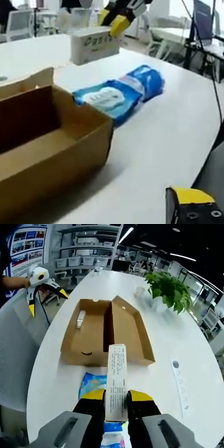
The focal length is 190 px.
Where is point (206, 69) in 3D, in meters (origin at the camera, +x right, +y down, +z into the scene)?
(1.248, -0.527, 2.202)

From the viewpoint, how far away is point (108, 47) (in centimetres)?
38.2

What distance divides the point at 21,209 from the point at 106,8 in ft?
1.309

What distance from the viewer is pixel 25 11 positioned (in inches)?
88.17

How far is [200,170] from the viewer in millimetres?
325

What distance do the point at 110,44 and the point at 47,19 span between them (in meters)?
3.202

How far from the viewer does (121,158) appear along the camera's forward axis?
330 mm

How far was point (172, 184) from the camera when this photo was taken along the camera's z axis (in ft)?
0.961

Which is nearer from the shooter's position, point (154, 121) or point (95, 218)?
point (95, 218)

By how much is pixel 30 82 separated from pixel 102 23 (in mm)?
214

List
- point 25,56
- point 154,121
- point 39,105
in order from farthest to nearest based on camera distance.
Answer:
point 25,56 → point 154,121 → point 39,105

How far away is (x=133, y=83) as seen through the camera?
1.675 ft

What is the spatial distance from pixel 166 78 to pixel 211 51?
360mm

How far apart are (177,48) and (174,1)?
289.3cm

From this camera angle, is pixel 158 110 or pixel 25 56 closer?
pixel 158 110

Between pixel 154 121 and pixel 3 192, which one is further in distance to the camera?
pixel 154 121

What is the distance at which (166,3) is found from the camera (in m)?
4.492

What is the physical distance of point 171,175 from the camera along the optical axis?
309 mm

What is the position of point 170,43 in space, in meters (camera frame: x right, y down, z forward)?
(0.806, -0.871, 2.318)

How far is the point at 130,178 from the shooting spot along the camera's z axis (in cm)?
29.5

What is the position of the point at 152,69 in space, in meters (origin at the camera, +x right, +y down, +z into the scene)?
(0.126, -0.124, 0.558)

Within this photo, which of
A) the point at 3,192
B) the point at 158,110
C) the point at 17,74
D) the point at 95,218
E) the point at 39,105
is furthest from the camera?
the point at 17,74

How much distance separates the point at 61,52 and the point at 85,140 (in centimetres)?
72.3
